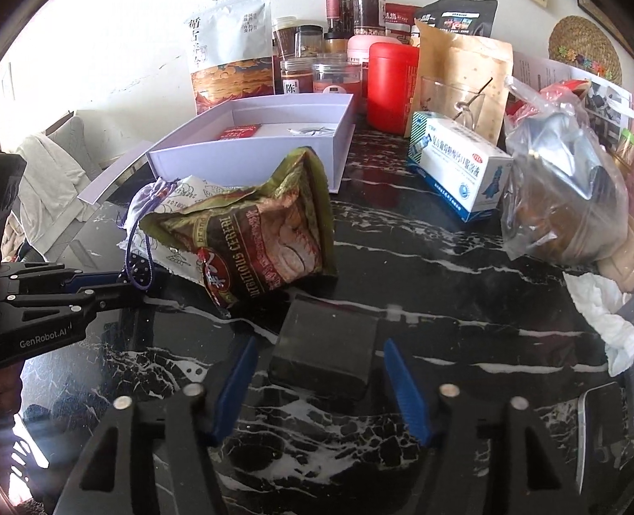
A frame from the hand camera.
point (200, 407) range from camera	6.5cm
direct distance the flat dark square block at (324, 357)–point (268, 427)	5.5cm
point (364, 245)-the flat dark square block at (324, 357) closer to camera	the flat dark square block at (324, 357)
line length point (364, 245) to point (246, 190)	10.1cm
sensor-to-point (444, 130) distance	20.6cm
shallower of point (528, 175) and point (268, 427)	point (268, 427)
